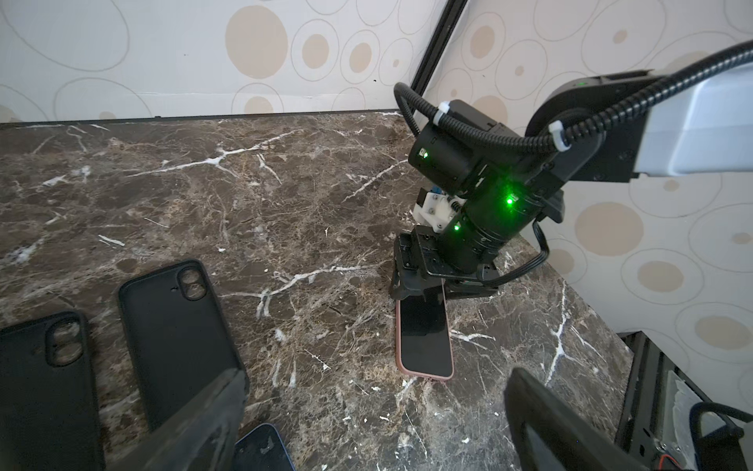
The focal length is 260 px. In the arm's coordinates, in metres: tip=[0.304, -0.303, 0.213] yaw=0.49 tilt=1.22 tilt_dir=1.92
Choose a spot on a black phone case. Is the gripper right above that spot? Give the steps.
Black phone case: pixel (181, 347)
Spot straight below the gripper: (288, 449)
Offset right in the picture ≈ -0.112 m
Offset up in the picture ≈ 0.068 m
Picture right, in the arm's axes = (cos(yaw), sin(yaw)) = (cos(0.49), sin(0.49)) = (0.882, 0.471)
Picture up, in the arm's axes = (-sin(yaw), cos(yaw)) = (-0.471, 0.882)
Move = offset right × picture right + offset up × picture up = -0.112 × (0.882, 0.471) + 0.068 × (-0.471, 0.882) = (-0.131, 0.007) m
Goal = tip + move = (0.304, -0.303) + (-0.131, 0.007) = (0.173, -0.296) m
Length of the move = √((-0.131)² + 0.007²) = 0.131 m
Lined up (within 0.02 m)? 0.131 ≥ 0.02, so no
